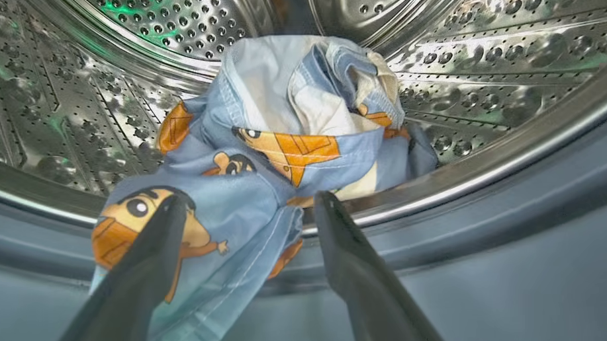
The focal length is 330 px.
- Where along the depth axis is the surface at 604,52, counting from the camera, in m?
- about 0.221 m
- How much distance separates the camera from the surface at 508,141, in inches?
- about 6.0 in
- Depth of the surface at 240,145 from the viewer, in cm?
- about 15.5 cm
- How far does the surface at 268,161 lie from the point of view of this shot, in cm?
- about 16.1 cm
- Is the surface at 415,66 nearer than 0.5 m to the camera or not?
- yes
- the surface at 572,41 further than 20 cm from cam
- yes
